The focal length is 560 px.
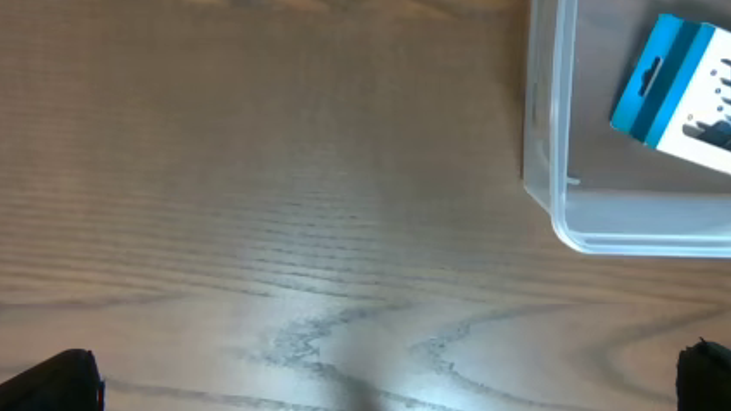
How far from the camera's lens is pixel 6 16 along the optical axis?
0.337m

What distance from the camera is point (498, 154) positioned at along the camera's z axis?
13.89 inches

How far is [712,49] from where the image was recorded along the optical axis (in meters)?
0.299

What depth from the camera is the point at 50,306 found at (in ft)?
1.216

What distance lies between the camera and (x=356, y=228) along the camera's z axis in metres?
0.362

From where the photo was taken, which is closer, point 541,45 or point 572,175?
point 541,45

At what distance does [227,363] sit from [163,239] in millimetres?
91

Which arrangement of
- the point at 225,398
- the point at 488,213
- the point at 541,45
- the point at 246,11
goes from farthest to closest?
the point at 225,398 → the point at 488,213 → the point at 246,11 → the point at 541,45

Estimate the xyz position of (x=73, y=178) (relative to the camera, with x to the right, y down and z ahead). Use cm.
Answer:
(-17.8, -1.7, 35.5)

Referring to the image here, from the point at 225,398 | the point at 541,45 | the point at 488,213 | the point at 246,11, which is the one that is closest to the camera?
the point at 541,45

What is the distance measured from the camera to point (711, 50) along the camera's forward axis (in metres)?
0.299

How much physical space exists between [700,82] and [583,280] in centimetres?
14.5

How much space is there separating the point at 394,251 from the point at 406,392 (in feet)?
0.323

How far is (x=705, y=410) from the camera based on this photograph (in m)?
0.086

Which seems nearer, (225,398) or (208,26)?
(208,26)

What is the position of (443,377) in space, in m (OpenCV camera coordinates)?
(0.053, 0.115, 0.381)

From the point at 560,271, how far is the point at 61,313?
0.322 meters

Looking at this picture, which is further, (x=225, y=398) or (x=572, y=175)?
(x=225, y=398)

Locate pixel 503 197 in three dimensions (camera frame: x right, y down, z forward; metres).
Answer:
(0.090, -0.005, 0.358)

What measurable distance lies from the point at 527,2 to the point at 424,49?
7.1cm

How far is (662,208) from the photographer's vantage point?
0.340m

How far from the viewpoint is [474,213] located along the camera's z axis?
36.0cm

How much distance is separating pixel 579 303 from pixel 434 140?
5.83 inches
